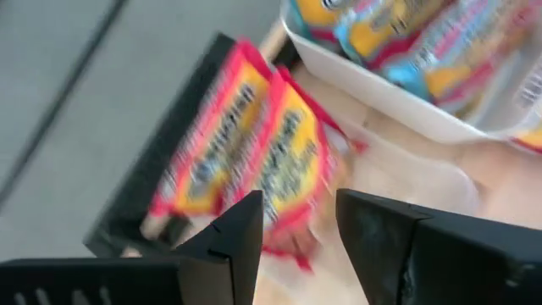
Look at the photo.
Depth-wise, of the spot at pixel (350,102) and the spot at pixel (171,20), the nearer is the spot at pixel (350,102).
The spot at pixel (314,88) sits deeper in the scene than the spot at pixel (316,228), by 6.2 cm.
The distance from the camera to the spot at pixel (122,161) is 127.8 cm.
From the viewpoint of this photo, the spot at pixel (522,138) is 22.0 cm away.
The range from the camera to the spot at pixel (340,108) is 28.2 cm.
